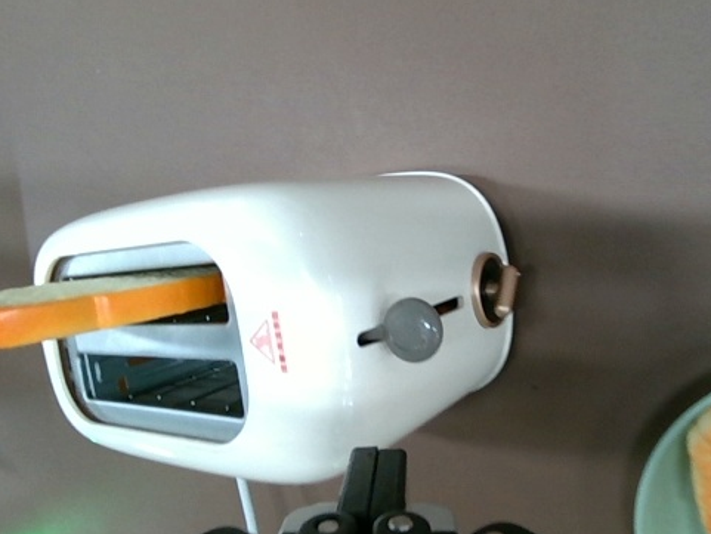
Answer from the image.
Please estimate the real-world length of the toaster at (362, 318), taking its longest visible dimension.
(A) 0.039 m
(B) 0.137 m
(C) 0.073 m
(D) 0.257 m

D

please estimate depth for the toaster at (362, 318)
(A) 0.020 m
(B) 0.044 m
(C) 0.213 m
(D) 0.097 m

C

Can I get the width of the toaster at (362, 318)?
(A) 0.056 m
(B) 0.122 m
(C) 0.026 m
(D) 0.012 m

B

